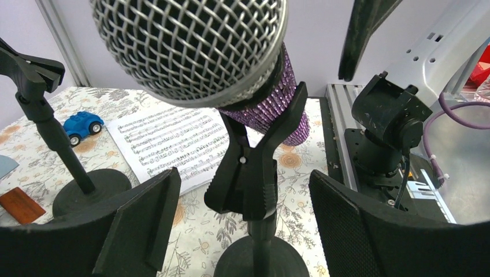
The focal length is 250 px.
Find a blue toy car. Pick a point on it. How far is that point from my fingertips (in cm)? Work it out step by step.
Where the fingertips would meet: at (242, 172), depth ≈ 14.9 cm
Blue toy car: at (82, 126), depth ≈ 50.4 cm
Ahead = object depth - fingertip depth = 50.4 - 14.9 = 35.5 cm
Right of the fingertips ≈ -33.3 cm
Down from the fingertips ≈ -4.8 cm
Total distance = √(ahead² + right² + down²) = √(35.5² + (-33.3)² + (-4.8)²) = 48.9 cm
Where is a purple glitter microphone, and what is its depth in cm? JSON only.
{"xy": [191, 47], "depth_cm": 5.8}
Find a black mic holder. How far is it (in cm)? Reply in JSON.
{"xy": [251, 179], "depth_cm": 13.1}
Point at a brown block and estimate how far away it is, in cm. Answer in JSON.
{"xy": [20, 204], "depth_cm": 36.5}
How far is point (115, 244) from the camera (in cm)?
7.9
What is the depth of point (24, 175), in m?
0.436
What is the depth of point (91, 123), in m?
0.514
